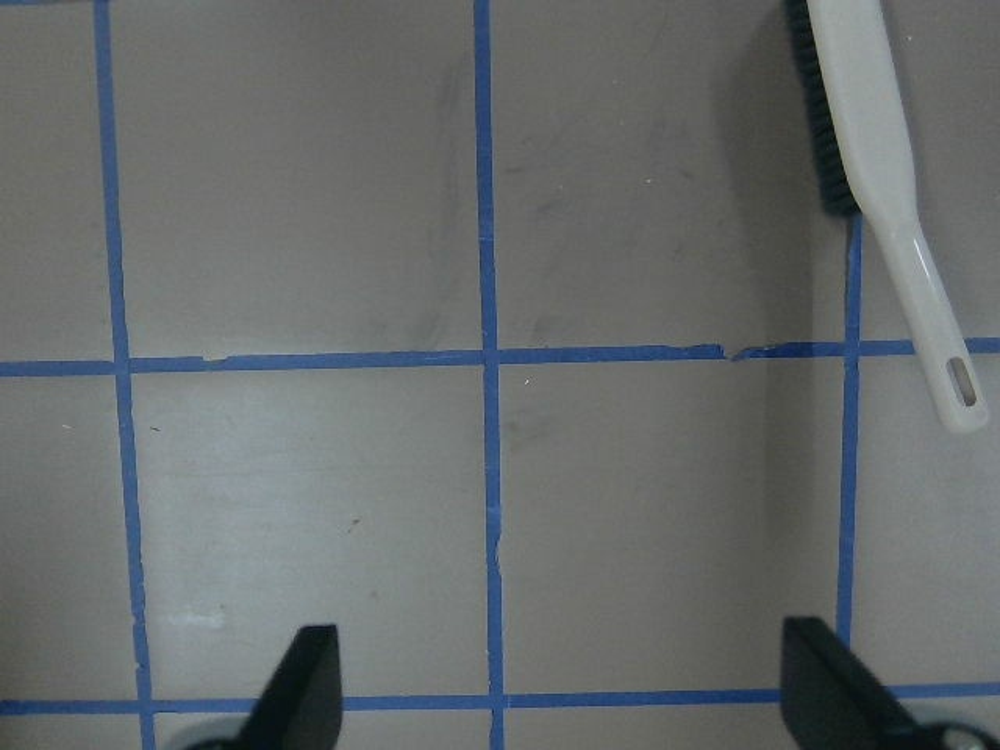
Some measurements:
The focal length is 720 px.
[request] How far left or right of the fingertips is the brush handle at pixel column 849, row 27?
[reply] Around 183 mm to the right.
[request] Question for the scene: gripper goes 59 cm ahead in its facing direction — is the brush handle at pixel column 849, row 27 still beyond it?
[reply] nope
